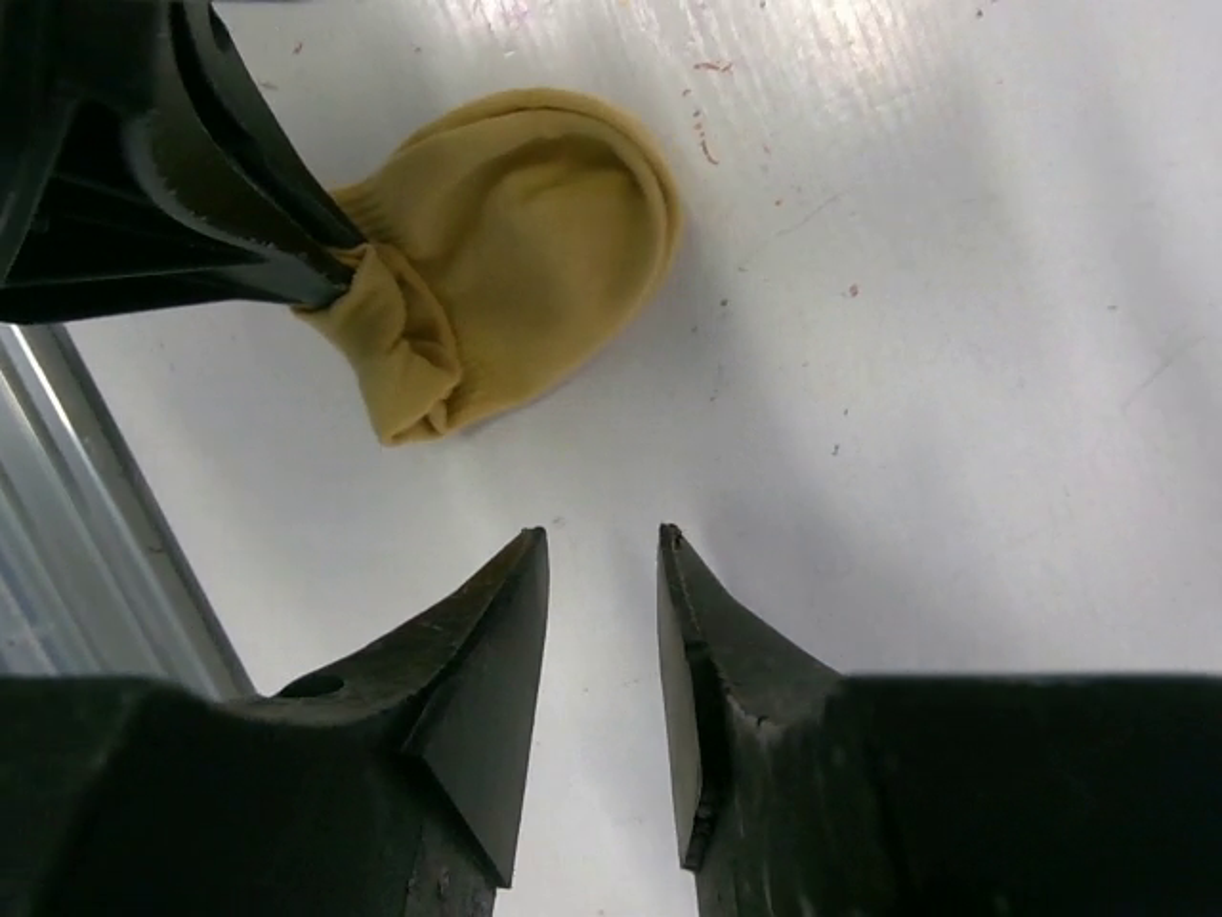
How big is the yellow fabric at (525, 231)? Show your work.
Real span ≈ 9.4 cm
Opposite edges: (341, 350), (653, 150)
Span in the image = √((653 - 341)² + (350 - 150)²) = 371 px
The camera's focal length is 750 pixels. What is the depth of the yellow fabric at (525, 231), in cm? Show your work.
Distance from the camera = focal length × real span / span in the image = 750 × 9.4 / 371 = 19.0 cm
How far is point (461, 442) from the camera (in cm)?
22.0
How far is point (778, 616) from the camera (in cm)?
20.8
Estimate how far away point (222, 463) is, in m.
0.244
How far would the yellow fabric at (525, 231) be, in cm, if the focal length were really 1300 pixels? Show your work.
Distance from the camera = focal length × real span / span in the image = 1300 × 9.4 / 371 = 32.9 cm
